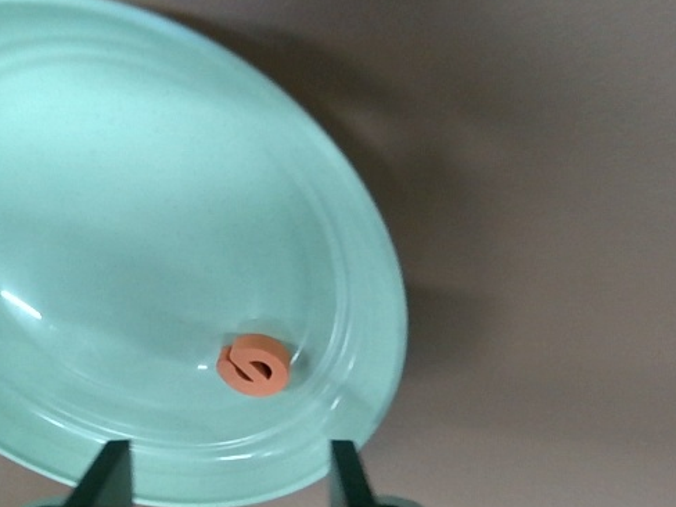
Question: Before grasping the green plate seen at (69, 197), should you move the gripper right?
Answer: No.

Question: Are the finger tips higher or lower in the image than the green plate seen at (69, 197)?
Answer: Lower.

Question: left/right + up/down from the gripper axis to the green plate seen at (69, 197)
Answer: 5.6 cm to the left, 8.2 cm up.

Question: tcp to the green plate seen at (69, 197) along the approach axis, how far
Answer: 2.6 cm.

